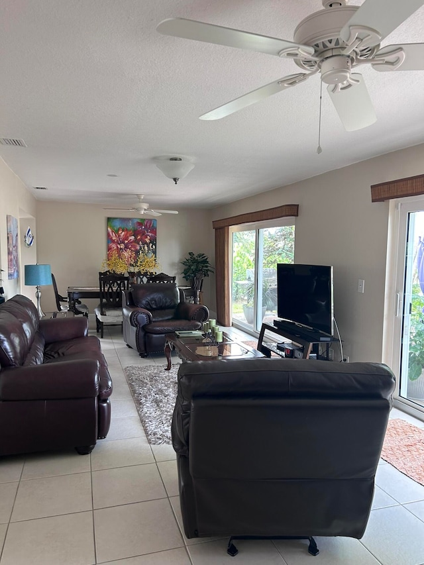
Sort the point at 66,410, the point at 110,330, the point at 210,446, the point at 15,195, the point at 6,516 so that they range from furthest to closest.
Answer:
1. the point at 110,330
2. the point at 15,195
3. the point at 66,410
4. the point at 6,516
5. the point at 210,446

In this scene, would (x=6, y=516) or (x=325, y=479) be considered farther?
(x=6, y=516)

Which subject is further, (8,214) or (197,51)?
(8,214)

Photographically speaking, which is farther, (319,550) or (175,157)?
(175,157)

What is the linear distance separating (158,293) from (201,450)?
435cm

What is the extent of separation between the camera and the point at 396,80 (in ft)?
7.12

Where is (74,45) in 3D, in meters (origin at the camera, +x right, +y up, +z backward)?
(-0.65, 1.13, -1.83)

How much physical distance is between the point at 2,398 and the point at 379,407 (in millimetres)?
2240

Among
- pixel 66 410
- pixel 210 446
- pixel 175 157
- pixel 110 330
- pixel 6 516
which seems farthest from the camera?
pixel 110 330

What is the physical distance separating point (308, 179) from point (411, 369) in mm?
2583

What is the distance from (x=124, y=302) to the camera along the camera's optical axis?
587 centimetres

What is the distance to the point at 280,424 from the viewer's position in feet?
5.18

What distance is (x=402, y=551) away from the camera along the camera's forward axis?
1.86 meters

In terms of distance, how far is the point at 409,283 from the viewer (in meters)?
3.53

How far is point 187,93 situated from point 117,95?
44 centimetres

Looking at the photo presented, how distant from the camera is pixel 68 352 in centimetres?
362

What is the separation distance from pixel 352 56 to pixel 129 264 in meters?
7.04

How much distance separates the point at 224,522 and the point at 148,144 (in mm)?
3028

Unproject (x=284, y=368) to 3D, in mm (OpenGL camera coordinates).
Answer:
(299, -355, -1585)

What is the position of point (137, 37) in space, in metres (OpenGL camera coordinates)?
(-0.34, 1.12, -1.75)

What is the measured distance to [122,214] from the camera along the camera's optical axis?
8031mm

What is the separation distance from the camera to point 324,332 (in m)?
4.10

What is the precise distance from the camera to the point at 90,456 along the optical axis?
268cm
